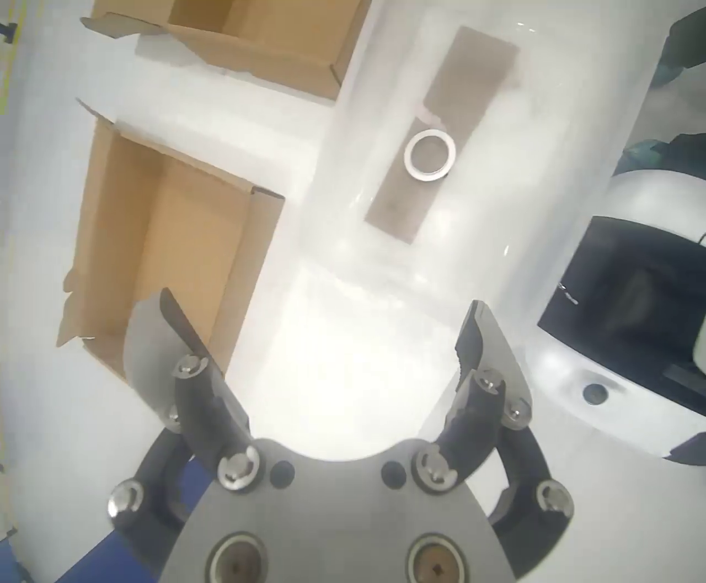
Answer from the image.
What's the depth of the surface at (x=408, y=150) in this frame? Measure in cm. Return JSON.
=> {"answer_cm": 26.6}
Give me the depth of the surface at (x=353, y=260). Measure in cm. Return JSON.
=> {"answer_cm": 31.2}
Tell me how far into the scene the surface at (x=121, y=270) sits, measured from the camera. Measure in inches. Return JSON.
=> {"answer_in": 15.4}
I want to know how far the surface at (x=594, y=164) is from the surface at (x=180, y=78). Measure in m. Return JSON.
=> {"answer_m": 0.511}
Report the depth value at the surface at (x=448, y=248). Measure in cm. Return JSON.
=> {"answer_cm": 28.0}
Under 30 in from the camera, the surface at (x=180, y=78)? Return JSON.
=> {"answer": true}
